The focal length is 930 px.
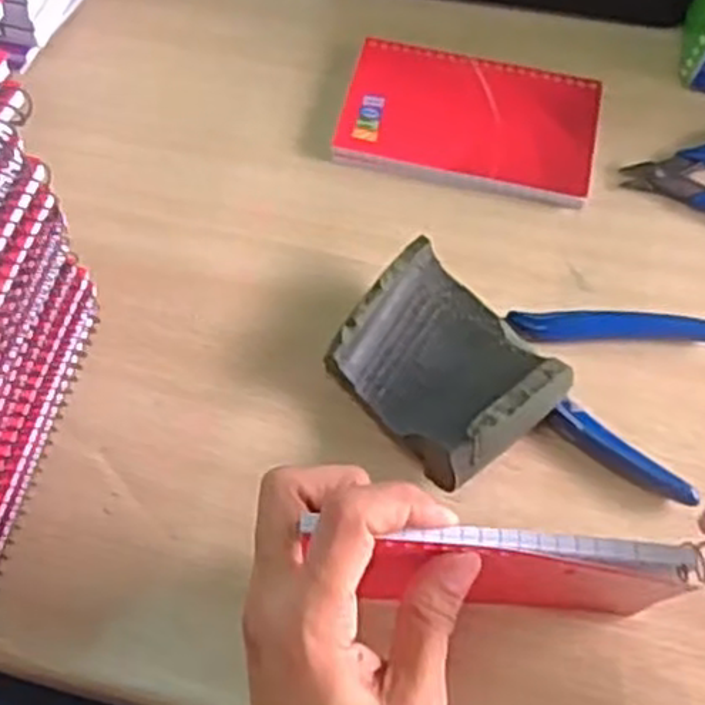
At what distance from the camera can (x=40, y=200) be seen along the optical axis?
334 millimetres

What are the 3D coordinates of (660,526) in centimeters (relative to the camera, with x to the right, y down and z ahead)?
(12.5, 7.0, 41.4)

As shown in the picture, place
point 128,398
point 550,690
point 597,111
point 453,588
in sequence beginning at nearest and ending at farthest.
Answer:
point 453,588 → point 550,690 → point 128,398 → point 597,111

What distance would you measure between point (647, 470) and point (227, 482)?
175 mm

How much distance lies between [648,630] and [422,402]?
0.400 feet

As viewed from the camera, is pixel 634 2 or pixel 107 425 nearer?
pixel 107 425

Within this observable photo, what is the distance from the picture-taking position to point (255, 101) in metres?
0.509

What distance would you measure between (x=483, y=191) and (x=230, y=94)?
154mm

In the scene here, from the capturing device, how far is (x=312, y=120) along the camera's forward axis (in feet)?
1.639

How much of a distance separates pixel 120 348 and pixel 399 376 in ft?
0.426

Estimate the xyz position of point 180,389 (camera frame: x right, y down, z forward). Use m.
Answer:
(-0.079, 0.017, 0.425)

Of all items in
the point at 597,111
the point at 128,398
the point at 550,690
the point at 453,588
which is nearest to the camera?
the point at 453,588

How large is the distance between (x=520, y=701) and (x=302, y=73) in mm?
332

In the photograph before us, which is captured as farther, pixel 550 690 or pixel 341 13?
pixel 341 13

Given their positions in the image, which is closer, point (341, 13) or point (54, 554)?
point (54, 554)

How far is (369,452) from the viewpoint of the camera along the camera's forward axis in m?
0.421

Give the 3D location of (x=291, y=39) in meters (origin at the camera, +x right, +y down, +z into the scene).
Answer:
(-0.036, -0.186, 0.533)

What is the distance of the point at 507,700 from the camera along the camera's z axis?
1.247 ft

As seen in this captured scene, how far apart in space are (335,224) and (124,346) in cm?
12.4

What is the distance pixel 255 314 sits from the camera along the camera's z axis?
1.470 ft

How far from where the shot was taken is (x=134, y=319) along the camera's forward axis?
1.433 feet

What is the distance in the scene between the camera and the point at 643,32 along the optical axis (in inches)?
21.09

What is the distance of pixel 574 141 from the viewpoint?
487 millimetres
